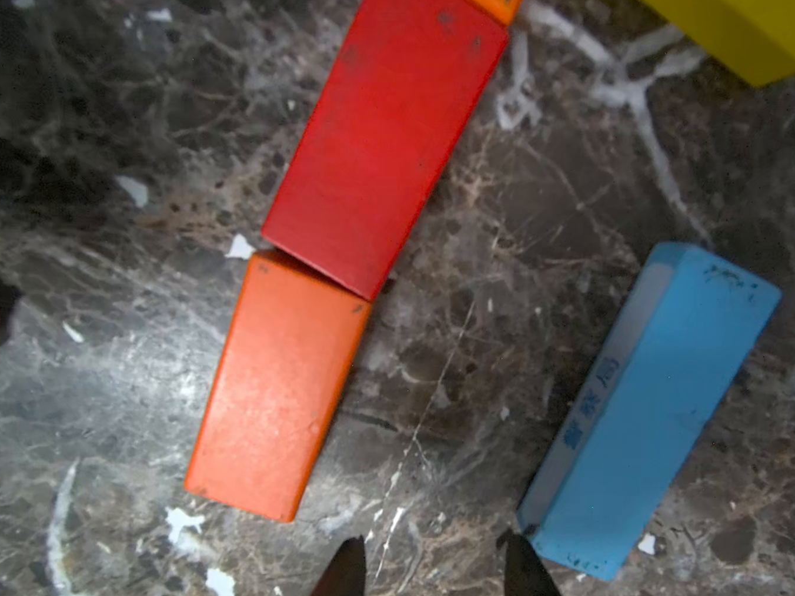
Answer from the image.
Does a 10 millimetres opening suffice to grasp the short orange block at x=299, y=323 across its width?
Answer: No
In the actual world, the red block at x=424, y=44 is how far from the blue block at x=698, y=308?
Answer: Approximately 85 millimetres
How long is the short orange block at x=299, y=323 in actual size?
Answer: Approximately 61 millimetres
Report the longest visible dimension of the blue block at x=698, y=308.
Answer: Approximately 86 millimetres
